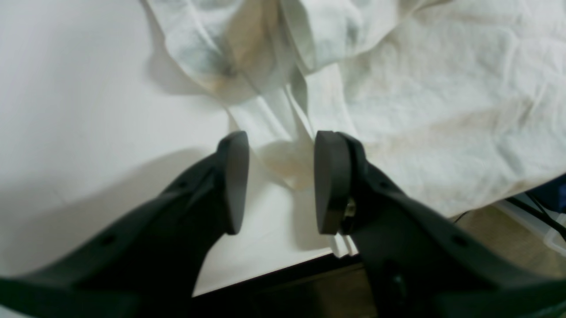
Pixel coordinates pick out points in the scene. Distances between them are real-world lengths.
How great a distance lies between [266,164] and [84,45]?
11.7cm

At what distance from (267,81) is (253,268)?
0.416 ft

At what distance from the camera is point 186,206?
7.4 centimetres

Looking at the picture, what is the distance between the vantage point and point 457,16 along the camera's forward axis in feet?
0.408

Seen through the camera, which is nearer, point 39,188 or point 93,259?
point 93,259

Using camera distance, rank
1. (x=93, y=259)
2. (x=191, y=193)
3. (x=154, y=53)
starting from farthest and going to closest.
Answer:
(x=154, y=53), (x=191, y=193), (x=93, y=259)

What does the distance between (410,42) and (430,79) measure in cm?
2.4

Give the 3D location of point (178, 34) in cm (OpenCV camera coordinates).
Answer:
(-5.5, -6.4, 12.0)

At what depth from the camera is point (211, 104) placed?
0.134 meters

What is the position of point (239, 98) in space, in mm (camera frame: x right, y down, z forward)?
(-27, -35, 133)

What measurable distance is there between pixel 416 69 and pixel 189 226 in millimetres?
140

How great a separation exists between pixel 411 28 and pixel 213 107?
0.117 meters

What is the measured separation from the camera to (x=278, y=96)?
134 mm

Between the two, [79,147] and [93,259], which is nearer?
[93,259]

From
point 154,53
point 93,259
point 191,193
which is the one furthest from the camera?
point 154,53

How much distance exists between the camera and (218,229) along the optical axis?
0.094 meters

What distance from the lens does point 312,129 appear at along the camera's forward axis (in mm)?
135

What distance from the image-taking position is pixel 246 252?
0.166 meters

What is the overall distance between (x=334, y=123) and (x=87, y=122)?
0.480 feet

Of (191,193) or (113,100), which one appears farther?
(113,100)

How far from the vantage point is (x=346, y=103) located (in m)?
0.140

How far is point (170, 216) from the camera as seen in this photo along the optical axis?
68 mm

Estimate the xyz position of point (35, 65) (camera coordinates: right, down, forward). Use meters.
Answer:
(-0.143, -0.055, 0.133)
